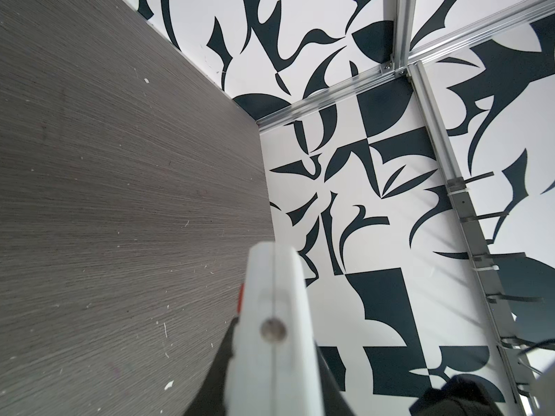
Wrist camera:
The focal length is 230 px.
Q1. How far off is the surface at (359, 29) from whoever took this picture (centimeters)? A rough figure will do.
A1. about 51cm

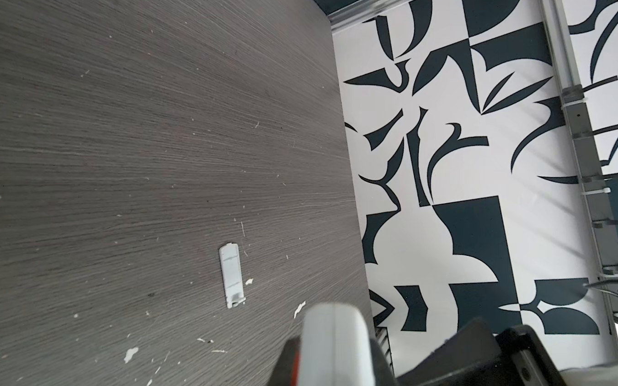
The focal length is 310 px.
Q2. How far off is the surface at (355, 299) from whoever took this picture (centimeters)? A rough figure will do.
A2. about 61cm

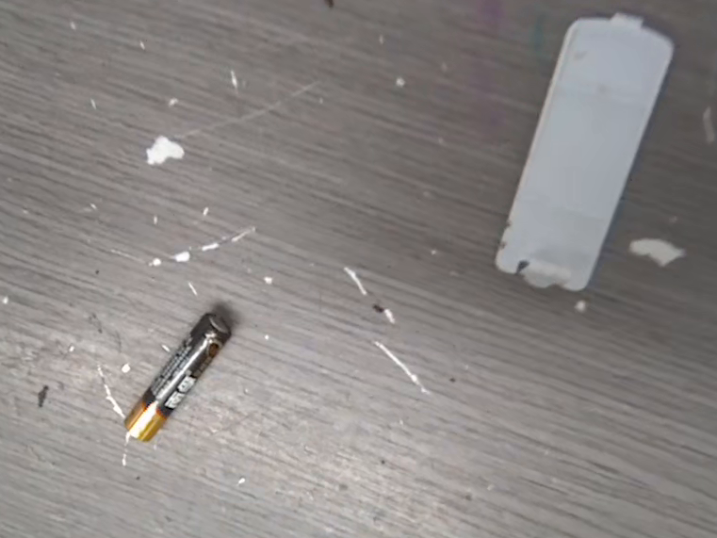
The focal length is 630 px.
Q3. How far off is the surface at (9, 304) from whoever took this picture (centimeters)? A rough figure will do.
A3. about 19cm

